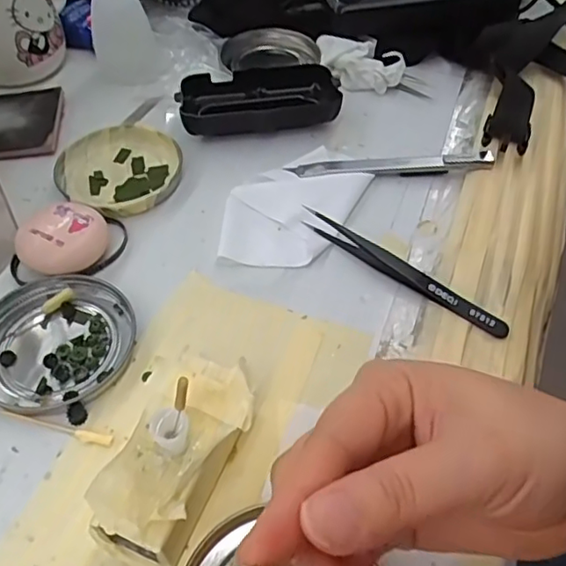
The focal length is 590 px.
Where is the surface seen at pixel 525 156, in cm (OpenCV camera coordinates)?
(15.6, -8.1, 37.8)

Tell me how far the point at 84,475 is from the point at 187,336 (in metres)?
0.082

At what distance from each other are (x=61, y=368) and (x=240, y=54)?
29.8cm

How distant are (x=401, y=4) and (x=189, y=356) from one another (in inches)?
13.16

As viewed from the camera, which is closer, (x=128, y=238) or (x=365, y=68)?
(x=128, y=238)

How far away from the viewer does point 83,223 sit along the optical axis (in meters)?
0.330

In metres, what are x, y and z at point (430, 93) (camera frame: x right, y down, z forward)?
(0.111, -0.143, 0.442)

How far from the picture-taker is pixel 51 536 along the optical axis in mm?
250

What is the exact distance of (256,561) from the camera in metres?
0.156

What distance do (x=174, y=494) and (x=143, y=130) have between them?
26.0cm

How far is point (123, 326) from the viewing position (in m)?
0.313

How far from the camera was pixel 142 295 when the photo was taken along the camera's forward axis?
324 millimetres

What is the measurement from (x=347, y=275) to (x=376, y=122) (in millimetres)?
143

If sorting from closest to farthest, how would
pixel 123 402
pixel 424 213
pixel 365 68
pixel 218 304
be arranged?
pixel 123 402, pixel 218 304, pixel 424 213, pixel 365 68

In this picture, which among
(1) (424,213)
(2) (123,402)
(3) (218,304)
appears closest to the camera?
(2) (123,402)

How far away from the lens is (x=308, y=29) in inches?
18.60

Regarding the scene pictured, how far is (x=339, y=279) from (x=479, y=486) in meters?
0.178

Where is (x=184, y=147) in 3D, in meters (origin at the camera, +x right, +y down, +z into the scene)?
(-0.067, -0.092, 0.401)

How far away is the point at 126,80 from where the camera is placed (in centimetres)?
44.8

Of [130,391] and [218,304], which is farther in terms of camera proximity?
[218,304]

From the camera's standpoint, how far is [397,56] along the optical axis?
0.438 m

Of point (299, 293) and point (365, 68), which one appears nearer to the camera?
point (299, 293)

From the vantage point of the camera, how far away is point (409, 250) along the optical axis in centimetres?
34.5
